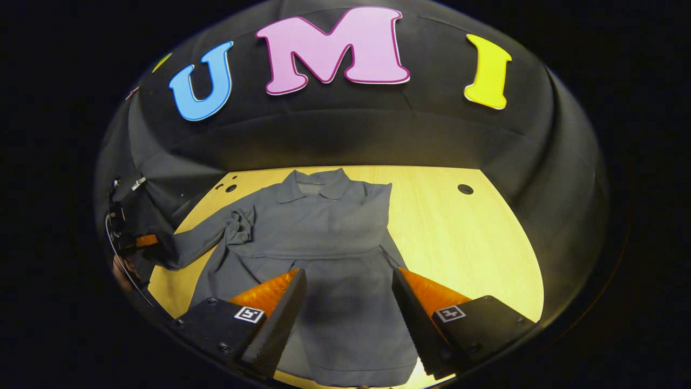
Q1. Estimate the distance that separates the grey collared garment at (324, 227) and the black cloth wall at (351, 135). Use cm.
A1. about 31.3 cm

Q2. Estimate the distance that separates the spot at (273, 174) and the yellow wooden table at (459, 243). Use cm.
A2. about 66.9 cm

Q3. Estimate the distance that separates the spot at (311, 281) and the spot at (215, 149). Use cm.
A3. about 66.8 cm

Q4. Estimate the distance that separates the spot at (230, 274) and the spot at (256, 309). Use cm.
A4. about 32.3 cm

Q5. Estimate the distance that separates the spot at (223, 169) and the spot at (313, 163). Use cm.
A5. about 47.7 cm

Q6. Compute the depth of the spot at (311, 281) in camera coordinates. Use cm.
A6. about 28.0 cm

